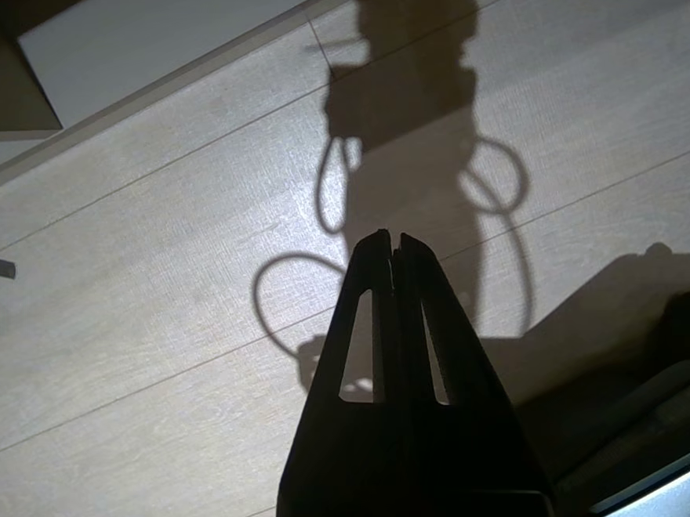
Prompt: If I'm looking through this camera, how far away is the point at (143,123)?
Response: Roughly 19.0 in.

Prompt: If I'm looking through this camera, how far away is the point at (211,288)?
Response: Roughly 20.6 in.

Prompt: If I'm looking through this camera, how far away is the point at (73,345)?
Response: Roughly 21.4 in.

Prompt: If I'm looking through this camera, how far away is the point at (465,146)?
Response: Roughly 18.9 in.

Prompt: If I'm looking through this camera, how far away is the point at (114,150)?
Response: Roughly 19.3 in.

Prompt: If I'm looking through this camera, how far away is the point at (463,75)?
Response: Roughly 18.2 in.

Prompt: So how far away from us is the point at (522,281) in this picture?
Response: Roughly 20.2 in.

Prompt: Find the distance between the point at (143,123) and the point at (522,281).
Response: Roughly 15.7 in.

